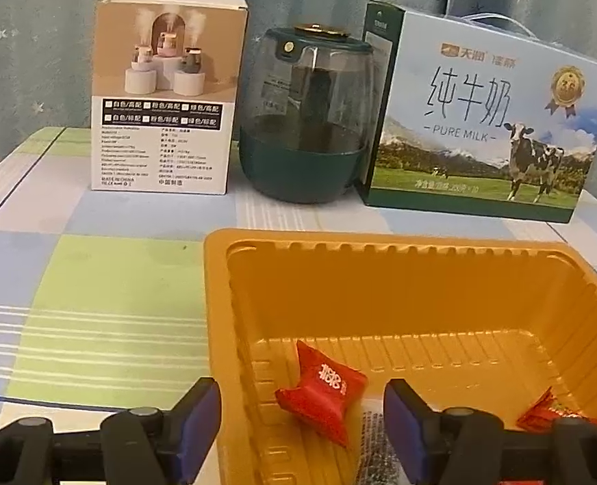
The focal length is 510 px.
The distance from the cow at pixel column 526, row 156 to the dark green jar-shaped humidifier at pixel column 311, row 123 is 24.8cm.
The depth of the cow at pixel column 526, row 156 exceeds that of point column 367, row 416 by 26.3cm.
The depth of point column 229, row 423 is 18.9cm.
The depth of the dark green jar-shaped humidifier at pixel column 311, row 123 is 45.9cm.
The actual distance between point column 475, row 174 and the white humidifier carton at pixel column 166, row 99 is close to 32.6cm.
